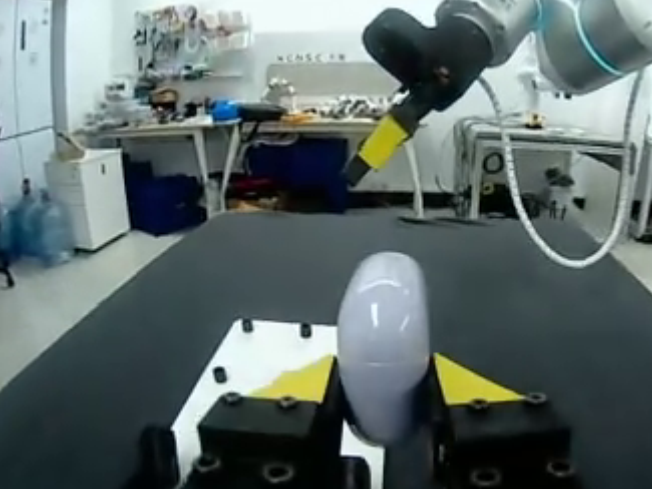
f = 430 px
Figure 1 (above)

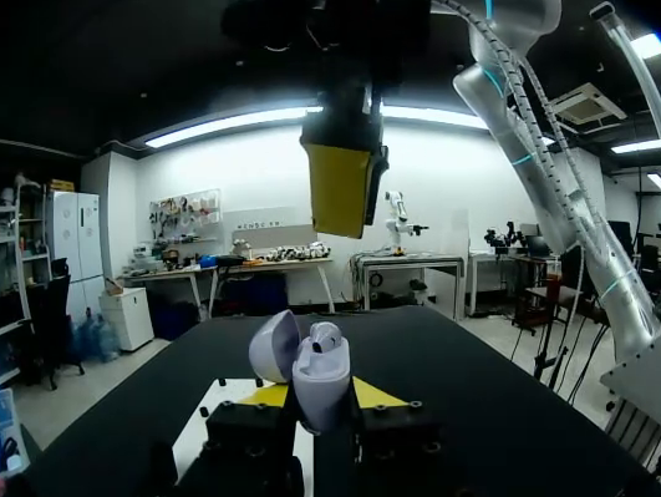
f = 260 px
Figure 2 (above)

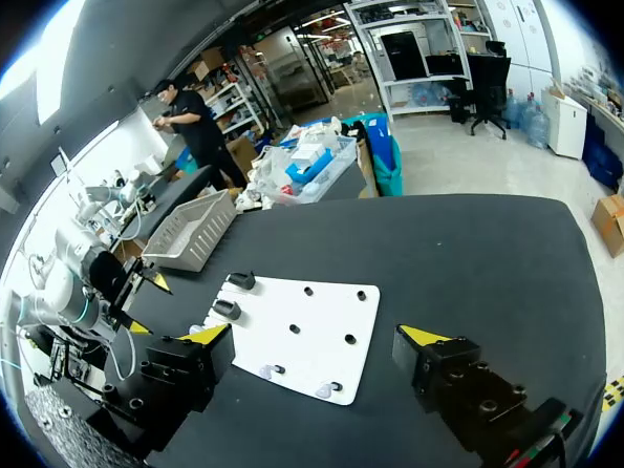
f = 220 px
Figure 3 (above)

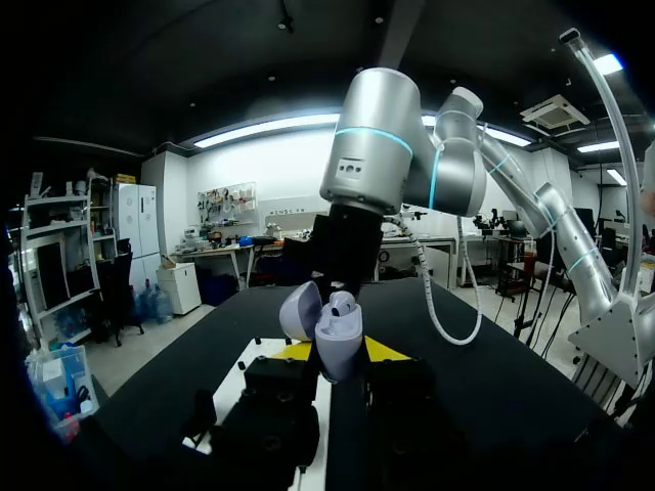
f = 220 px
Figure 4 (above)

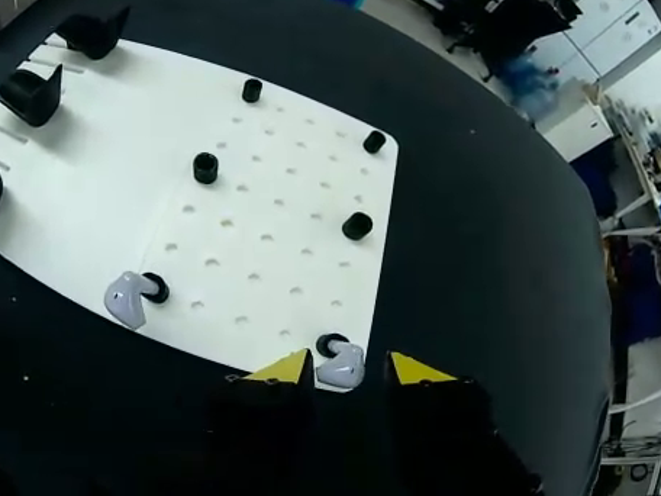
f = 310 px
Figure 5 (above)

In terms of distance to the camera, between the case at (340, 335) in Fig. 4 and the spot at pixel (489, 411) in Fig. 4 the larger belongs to the spot at pixel (489, 411) in Fig. 4.
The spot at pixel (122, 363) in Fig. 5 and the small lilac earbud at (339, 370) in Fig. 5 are 96 mm apart.
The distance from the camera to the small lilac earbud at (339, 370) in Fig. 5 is 99 mm.
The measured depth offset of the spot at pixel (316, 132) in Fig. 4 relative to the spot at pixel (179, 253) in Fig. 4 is 393 mm.
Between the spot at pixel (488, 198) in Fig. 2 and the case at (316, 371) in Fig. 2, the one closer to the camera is the case at (316, 371) in Fig. 2.
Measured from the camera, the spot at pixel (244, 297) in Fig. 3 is 367 mm away.
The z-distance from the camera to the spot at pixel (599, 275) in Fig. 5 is 292 mm.
